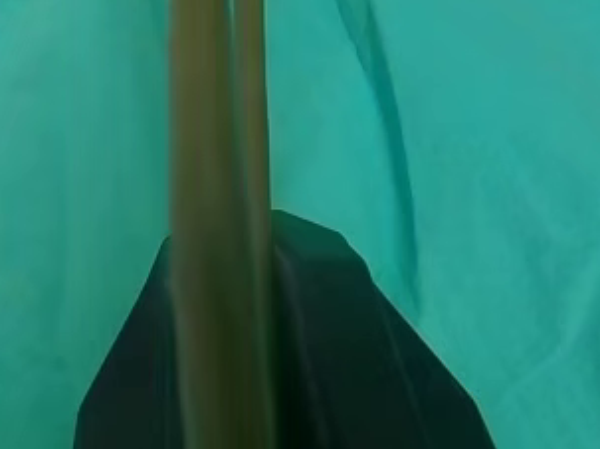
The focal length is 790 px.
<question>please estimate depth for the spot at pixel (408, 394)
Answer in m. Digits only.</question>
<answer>0.069</answer>
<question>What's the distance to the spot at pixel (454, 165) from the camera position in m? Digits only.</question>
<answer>0.135</answer>
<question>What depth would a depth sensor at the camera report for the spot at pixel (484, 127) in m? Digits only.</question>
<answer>0.136</answer>
